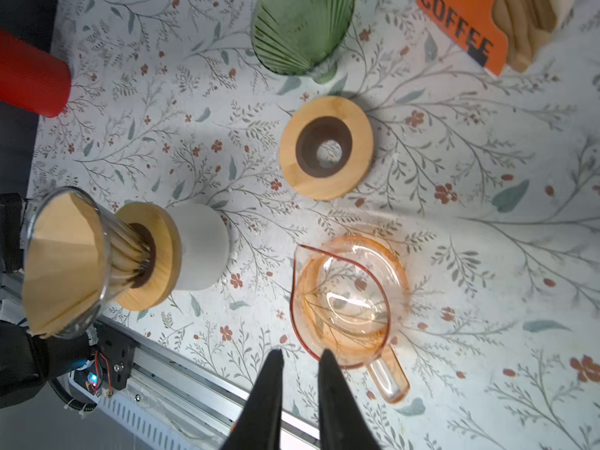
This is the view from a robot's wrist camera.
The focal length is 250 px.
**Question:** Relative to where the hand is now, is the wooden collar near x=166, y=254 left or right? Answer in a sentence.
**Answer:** With the gripper as reference, the wooden collar near x=166, y=254 sits to the left.

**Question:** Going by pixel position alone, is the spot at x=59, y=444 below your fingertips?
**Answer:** Yep.

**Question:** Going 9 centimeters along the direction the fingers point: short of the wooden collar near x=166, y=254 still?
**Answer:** yep

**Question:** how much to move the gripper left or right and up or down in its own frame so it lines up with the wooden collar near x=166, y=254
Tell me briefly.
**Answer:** Move 12.1 centimeters left and 4.4 centimeters down.

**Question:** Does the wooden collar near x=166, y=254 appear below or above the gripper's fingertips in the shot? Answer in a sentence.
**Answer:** The wooden collar near x=166, y=254 appears above the gripper's fingertips in the shot.

